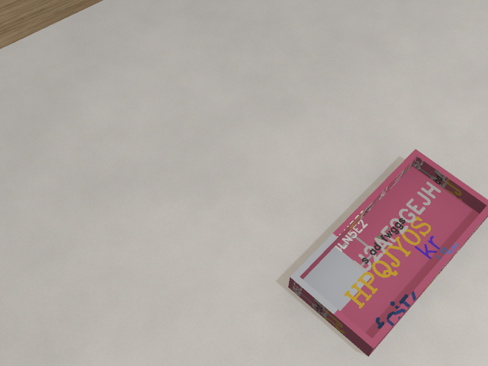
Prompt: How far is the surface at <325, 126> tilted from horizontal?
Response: 0 degrees

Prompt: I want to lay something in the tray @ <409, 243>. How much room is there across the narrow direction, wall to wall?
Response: 43 mm

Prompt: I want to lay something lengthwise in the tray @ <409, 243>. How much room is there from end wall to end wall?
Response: 95 mm

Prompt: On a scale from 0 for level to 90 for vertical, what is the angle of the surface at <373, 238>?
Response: 0 degrees

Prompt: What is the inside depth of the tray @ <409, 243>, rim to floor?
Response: 10 mm

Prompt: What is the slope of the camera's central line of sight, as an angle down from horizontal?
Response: 59 degrees

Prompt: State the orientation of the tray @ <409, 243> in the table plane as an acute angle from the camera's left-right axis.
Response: 47 degrees

